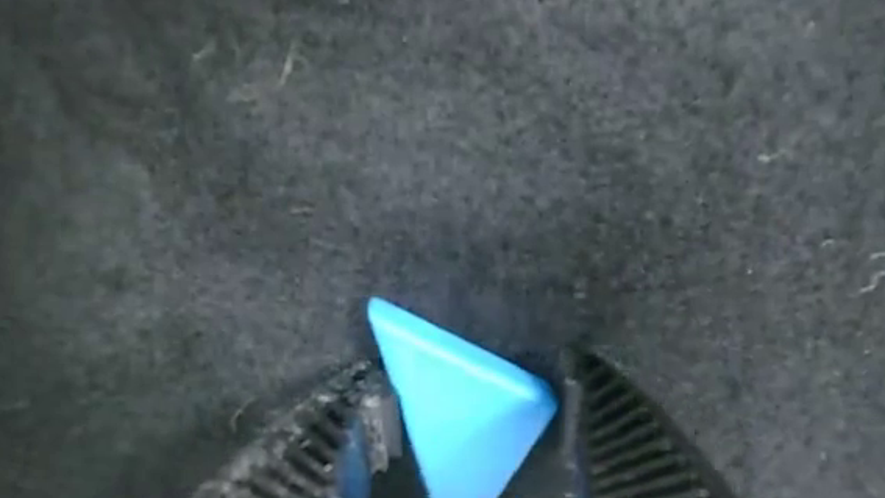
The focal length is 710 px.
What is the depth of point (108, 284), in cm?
11.3
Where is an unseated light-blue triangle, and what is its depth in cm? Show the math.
Pixel: (476, 411)
Edges: (407, 428), (543, 383)
Size in the image = sqrt((543 - 407)**2 + (428 - 383)**2) = 143 px
True size ~ 2.5 cm
Depth = focal length * true size / size in the image = 710 * 2.5 / 143 = 12.4 cm
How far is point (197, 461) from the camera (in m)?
0.126
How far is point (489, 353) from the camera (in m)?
0.125
